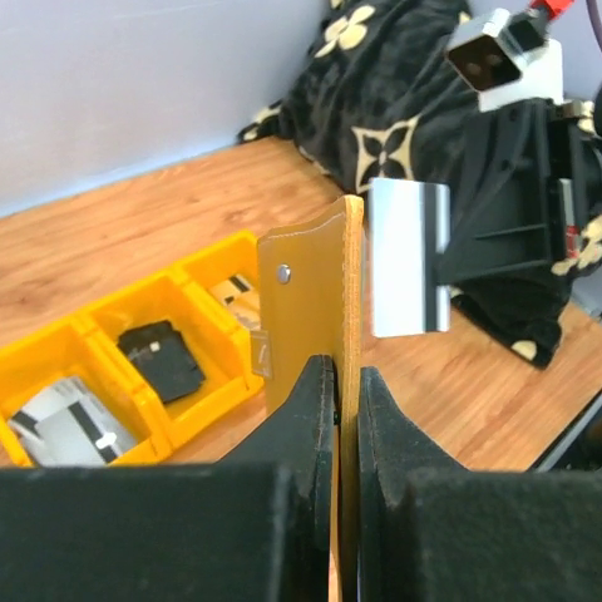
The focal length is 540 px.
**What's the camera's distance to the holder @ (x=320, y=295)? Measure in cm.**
13.3 cm

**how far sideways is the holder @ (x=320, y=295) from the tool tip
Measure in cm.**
left 0.7 cm

